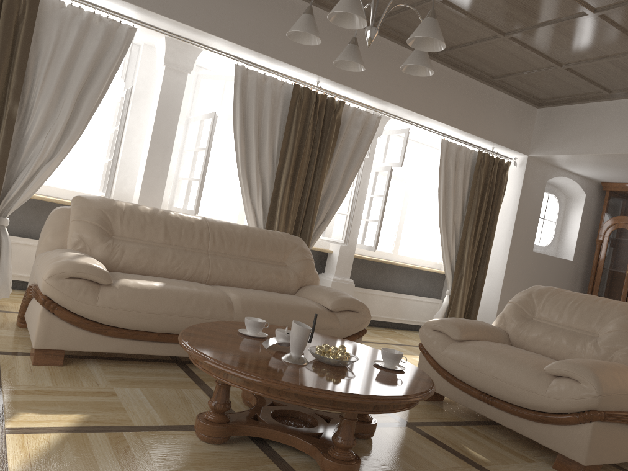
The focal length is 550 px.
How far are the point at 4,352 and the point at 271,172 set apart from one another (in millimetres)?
2598

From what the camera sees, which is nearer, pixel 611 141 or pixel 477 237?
pixel 611 141

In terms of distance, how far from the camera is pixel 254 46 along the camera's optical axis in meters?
4.48

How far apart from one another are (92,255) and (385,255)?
3986mm

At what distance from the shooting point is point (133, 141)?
4934mm

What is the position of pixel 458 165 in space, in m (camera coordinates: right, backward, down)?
(1.59, -6.04, -0.77)

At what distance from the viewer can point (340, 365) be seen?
234 centimetres

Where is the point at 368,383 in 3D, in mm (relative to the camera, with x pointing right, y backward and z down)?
(217, -2179, 584)

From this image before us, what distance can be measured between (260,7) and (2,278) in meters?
2.84

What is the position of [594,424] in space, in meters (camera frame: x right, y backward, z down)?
(1.37, -2.69, 0.92)

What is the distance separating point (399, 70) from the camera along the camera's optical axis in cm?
525

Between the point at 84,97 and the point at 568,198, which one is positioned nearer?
the point at 84,97

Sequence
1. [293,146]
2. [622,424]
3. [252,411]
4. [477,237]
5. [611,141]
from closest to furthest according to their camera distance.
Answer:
[252,411] < [622,424] < [293,146] < [611,141] < [477,237]

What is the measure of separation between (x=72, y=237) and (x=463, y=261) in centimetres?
417

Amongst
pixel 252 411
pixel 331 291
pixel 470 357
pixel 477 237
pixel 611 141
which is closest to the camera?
pixel 252 411

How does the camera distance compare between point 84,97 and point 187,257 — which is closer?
point 187,257

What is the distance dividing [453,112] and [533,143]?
1.25 m

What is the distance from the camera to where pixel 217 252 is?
386 cm

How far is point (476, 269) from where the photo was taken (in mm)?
6248

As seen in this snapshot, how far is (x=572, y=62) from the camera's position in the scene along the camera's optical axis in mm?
4948

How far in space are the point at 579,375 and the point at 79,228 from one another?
9.58 ft

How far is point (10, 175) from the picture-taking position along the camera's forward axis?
3.90 metres

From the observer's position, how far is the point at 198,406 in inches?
105
